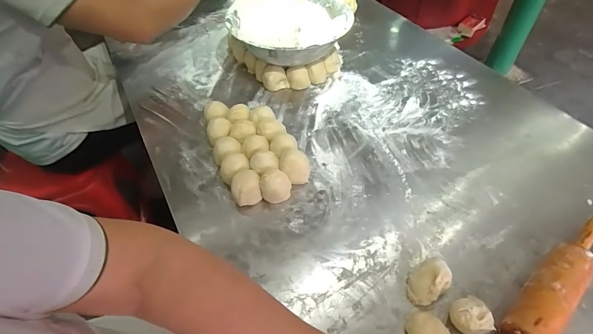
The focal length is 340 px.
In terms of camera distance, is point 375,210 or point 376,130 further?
point 376,130

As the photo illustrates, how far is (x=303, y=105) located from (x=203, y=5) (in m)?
0.65

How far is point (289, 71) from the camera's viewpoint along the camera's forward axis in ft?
2.55

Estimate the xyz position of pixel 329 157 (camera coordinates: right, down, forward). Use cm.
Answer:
(6.4, -1.8, 64.7)

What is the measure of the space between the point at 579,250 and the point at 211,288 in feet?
1.59

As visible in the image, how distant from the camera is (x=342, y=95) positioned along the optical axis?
77.1cm

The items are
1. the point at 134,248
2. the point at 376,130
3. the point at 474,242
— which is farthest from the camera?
the point at 376,130

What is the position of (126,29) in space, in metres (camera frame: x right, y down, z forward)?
(-0.378, -0.306, 0.748)

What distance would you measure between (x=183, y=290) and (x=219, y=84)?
605 millimetres

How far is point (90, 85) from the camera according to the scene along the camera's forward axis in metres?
0.99

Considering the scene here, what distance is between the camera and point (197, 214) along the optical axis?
0.57m

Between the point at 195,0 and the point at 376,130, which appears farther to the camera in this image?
the point at 195,0

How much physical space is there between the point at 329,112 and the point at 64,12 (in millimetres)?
594

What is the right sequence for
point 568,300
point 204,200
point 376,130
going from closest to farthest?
point 568,300, point 204,200, point 376,130

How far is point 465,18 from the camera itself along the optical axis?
233.7 centimetres

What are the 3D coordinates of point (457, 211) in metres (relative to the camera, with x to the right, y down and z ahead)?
(0.268, 0.073, 0.560)

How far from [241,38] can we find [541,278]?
65.9 cm

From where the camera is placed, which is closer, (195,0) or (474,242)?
(474,242)

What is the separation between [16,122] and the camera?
2.764 feet

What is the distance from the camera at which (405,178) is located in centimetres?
60.5

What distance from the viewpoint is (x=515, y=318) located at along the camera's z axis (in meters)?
0.41

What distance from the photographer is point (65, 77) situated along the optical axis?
3.041ft

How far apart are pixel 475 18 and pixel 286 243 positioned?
2.52 metres
